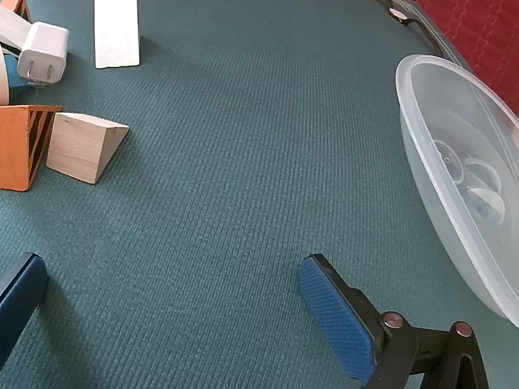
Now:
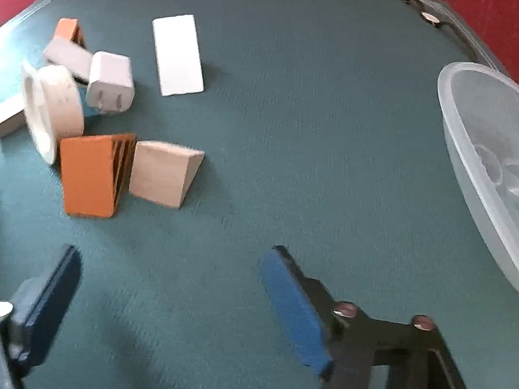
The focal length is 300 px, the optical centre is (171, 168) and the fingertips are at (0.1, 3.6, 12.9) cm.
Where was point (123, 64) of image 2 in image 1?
[59, 34]
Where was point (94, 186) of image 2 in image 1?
[11, 158]
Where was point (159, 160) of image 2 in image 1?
[77, 132]
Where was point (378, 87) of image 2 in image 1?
[331, 73]
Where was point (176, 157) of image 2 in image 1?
[93, 129]
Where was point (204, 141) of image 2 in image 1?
[132, 116]
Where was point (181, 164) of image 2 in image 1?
[98, 136]
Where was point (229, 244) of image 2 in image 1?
[145, 226]
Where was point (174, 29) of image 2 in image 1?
[115, 0]
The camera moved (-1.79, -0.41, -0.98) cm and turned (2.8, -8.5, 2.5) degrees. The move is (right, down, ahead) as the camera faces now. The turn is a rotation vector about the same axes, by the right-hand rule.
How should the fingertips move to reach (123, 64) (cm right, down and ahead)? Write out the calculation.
Match in image 1: (59, 34)
Lens distortion: too large to triangulate
Depth ≈ 20.0 cm
Right of the camera ≈ -3.4 cm
Down from the camera ≈ -7.3 cm
Offset = (right, down, depth) - fingertips = (-3.4, -7.3, 20.0) - (0.1, 3.6, 12.9) = (-3.5, -10.9, 7.1) cm
Between the fingers? no
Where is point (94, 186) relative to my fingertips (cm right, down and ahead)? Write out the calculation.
Match in image 1: (11, 158)
Lens distortion: too large to triangulate
Depth ≈ 14.8 cm
Right of the camera = (x - centre x) · depth / focal length = (94 - 171) · 14.8 / 300 = -3.8 cm
Down from the camera = (y - centre y) · depth / focal length = (186 - 168) · 14.8 / 300 = 0.9 cm
Offset = (right, down, depth) - fingertips = (-3.8, 0.9, 14.8) - (0.1, 3.6, 12.9) = (-3.9, -2.7, 1.9) cm
Between the fingers? no
